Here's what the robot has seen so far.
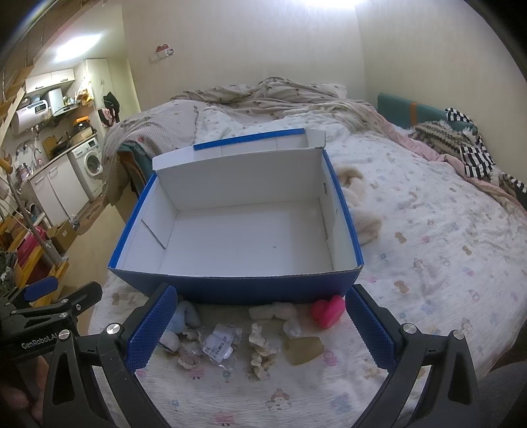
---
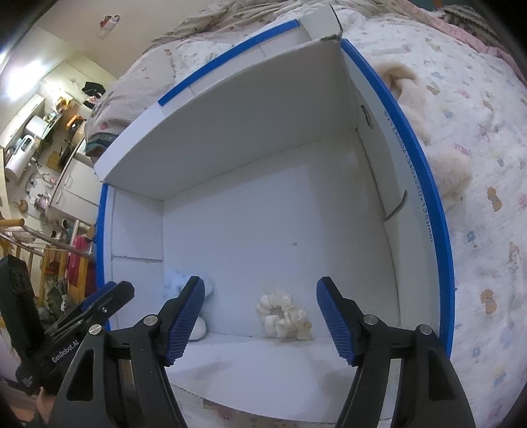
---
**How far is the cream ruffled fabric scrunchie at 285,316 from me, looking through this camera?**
About 173 mm.

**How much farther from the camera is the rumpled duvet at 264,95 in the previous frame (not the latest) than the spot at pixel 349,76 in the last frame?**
1196 mm.

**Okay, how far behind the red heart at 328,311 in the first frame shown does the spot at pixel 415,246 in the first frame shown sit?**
About 75 mm.

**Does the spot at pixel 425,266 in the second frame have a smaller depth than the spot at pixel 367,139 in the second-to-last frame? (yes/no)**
Yes.

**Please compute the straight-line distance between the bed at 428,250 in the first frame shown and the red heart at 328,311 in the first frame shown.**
About 258 mm.

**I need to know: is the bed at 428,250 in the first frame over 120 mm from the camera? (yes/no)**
Yes.

